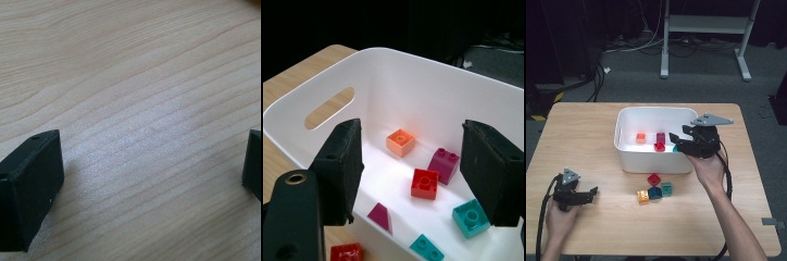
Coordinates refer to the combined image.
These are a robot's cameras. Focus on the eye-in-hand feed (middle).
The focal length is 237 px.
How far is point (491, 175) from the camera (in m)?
0.081
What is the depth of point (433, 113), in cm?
31.6
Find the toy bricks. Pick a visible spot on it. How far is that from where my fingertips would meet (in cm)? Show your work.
Where the fingertips would meet: at (411, 144), depth ≈ 11.2 cm
Toy bricks: at (424, 183), depth ≈ 30.9 cm
Ahead = object depth - fingertip depth = 30.9 - 11.2 = 19.7 cm
Right of the fingertips ≈ 3.2 cm
Down from the fingertips ≈ 6.3 cm
Straight-line distance = √(ahead² + right² + down²) = √(19.7² + 3.2² + 6.3²) = 20.9 cm
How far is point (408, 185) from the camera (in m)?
0.324
